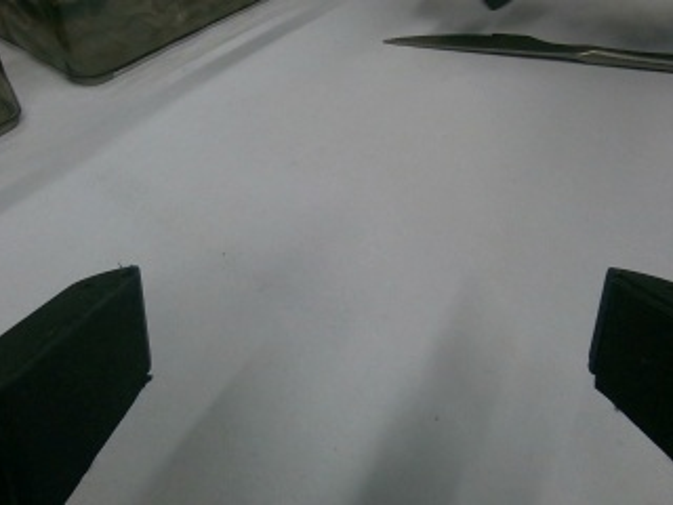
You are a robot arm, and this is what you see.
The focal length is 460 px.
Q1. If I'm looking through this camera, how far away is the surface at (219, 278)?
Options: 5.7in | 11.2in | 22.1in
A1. 5.7in

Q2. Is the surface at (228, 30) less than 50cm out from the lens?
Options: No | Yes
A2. Yes

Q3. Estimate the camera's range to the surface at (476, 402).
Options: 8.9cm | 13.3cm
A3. 13.3cm

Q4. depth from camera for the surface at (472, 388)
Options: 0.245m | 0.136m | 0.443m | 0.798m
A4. 0.136m

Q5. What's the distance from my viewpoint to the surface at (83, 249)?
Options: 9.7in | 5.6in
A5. 5.6in

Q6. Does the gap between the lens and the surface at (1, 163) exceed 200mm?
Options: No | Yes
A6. No

